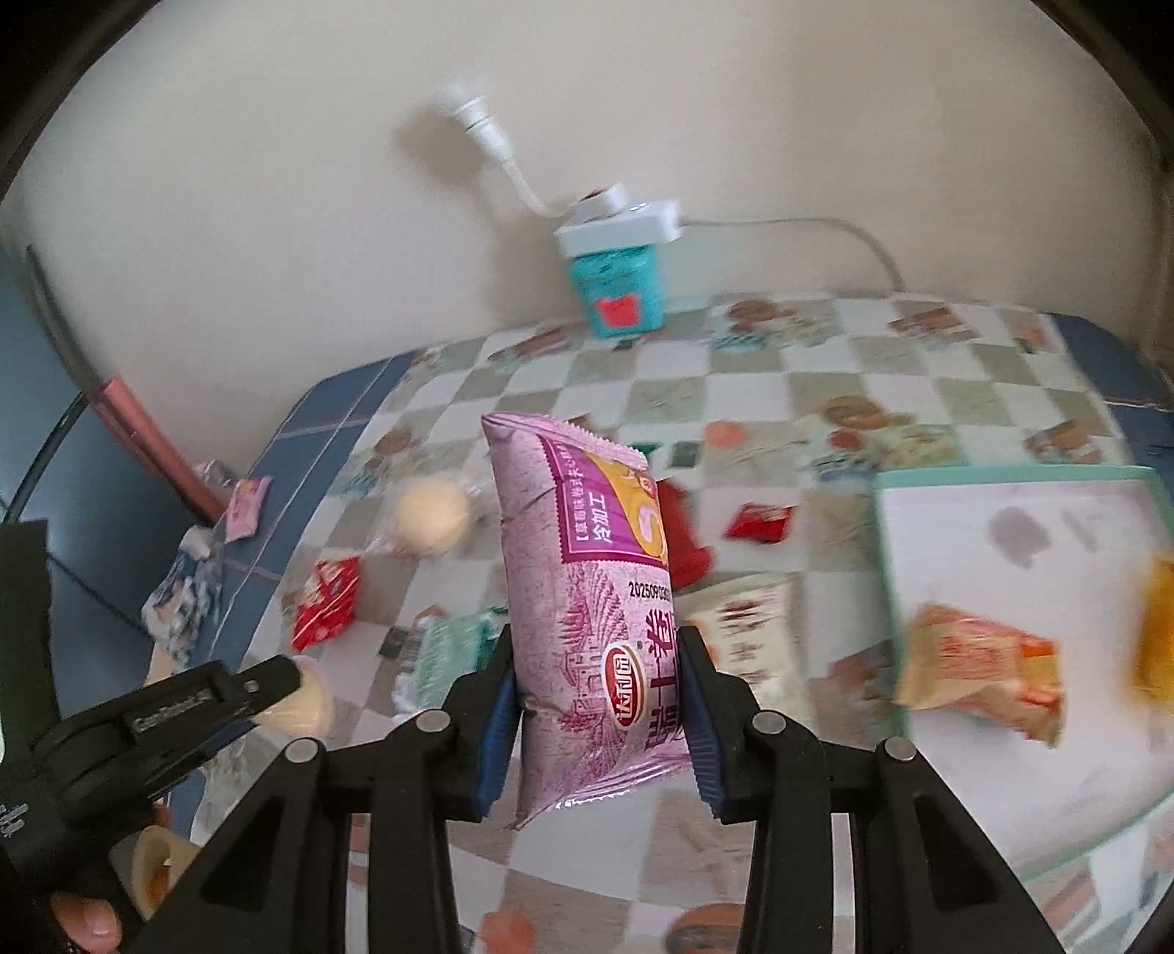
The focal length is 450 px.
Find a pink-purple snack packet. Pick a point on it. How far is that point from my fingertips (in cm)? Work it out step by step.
Where the fingertips would meet: pixel (598, 641), depth: about 12.9 cm
Pink-purple snack packet: pixel (585, 548), depth: about 9.9 cm
Forward = object depth - fingertip depth = 9.9 - 12.9 = -3.0 cm
Right of the fingertips: about -0.3 cm
Down from the fingertips: about -3.0 cm
Straight-line distance = sqrt(forward^2 + right^2 + down^2) = sqrt((-3.0)^2 + (-0.3)^2 + (-3.0)^2) = 4.3 cm
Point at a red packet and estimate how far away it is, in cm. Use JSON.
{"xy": [760, 521], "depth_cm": 24.7}
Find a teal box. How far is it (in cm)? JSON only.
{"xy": [617, 282], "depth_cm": 38.2}
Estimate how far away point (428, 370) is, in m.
0.52
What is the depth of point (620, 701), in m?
0.09
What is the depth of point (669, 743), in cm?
10.1
